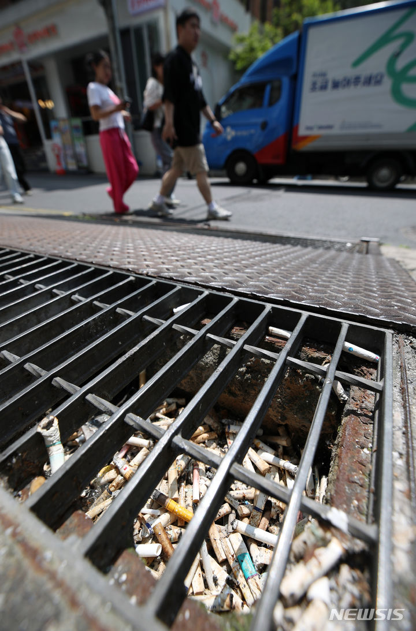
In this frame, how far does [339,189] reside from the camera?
8.19 metres

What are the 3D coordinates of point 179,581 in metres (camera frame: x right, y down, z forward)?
(-0.05, 0.48, 0.58)

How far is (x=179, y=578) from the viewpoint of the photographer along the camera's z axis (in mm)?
574

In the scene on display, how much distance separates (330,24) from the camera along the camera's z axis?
22.2 feet

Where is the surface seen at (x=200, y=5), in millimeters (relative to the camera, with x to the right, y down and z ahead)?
(-321, -13784, 14242)

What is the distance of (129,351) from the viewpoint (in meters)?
1.19

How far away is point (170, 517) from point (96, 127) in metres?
17.3

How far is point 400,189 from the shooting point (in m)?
7.94

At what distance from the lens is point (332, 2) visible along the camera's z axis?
21109 millimetres

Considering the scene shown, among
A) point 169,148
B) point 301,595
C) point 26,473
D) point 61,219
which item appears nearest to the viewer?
point 301,595

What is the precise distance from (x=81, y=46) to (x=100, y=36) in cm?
261

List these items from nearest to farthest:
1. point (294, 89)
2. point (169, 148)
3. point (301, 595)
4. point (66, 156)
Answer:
1. point (301, 595)
2. point (169, 148)
3. point (294, 89)
4. point (66, 156)

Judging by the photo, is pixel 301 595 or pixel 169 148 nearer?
pixel 301 595

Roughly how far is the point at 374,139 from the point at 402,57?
1.47 metres

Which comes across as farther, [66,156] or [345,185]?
[66,156]

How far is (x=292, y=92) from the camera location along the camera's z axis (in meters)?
7.77

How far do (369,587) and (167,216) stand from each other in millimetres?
4883

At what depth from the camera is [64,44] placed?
14219mm

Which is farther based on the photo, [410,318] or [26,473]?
[410,318]

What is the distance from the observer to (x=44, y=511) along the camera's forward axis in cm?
69

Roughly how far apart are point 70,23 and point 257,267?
706 inches

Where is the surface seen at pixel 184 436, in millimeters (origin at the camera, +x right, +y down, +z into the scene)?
(-67, 347, 916)

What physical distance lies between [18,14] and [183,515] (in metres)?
21.9
